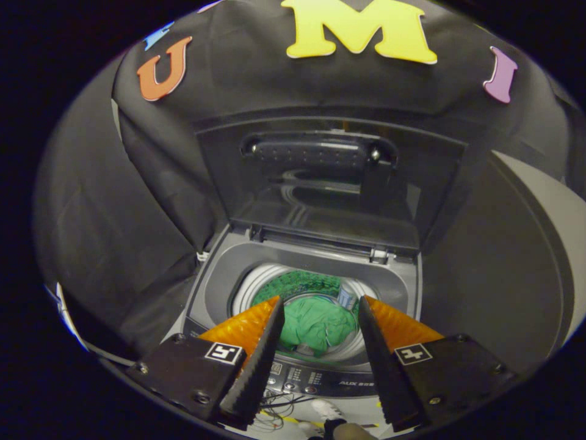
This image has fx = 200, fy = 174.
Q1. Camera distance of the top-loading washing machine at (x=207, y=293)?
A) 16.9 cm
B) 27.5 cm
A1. B

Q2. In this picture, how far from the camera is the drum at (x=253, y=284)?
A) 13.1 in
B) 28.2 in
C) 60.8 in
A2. A

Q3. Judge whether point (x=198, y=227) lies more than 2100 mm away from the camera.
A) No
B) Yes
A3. A

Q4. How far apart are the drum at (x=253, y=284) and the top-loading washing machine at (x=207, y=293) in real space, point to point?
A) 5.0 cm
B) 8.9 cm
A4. B

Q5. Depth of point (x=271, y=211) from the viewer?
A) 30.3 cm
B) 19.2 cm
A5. A

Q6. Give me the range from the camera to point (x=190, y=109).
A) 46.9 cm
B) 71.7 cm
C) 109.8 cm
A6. A

